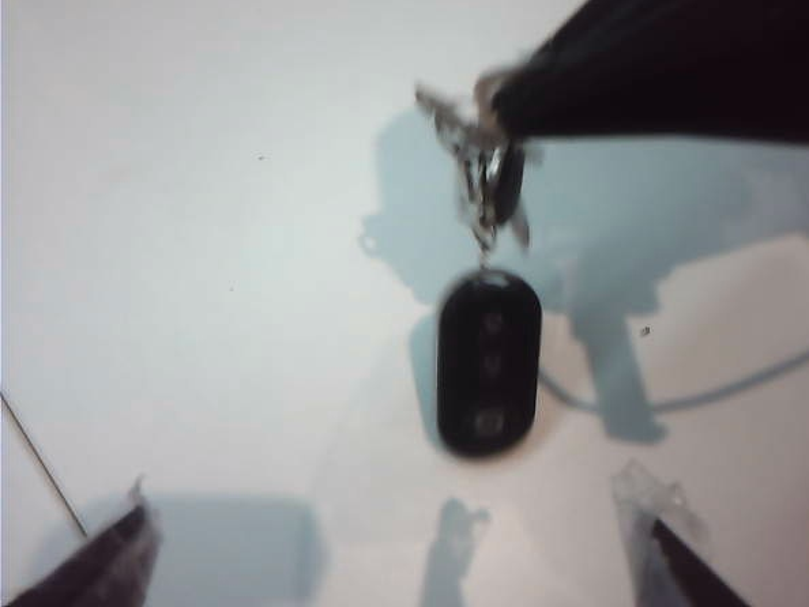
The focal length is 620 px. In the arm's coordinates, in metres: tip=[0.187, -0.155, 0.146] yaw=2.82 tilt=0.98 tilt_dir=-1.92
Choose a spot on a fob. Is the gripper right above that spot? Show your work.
Fob: pixel (492, 313)
Where the gripper would land: (395, 565)
Error right in the picture: about 0.026 m
Error up in the picture: about 0.071 m
Picture right, in the arm's axes = (cos(yaw), sin(yaw)) = (cos(2.82), sin(2.82)) = (-0.949, 0.316)
Picture up, in the arm's axes = (-sin(yaw), cos(yaw)) = (-0.316, -0.949)
Move = error right * picture right + error up * picture up = 0.026 * (-0.949, 0.316) + 0.071 * (-0.316, -0.949) = (-0.047, -0.059) m
Goal = tip + move = (0.187, -0.155) + (-0.047, -0.059) = (0.140, -0.214) m
Distance to move = sqrt((-0.047)^2 + (-0.059)^2) = 0.075 m
Lined up (within 0.02 m)? 0.075 >= 0.02, so no
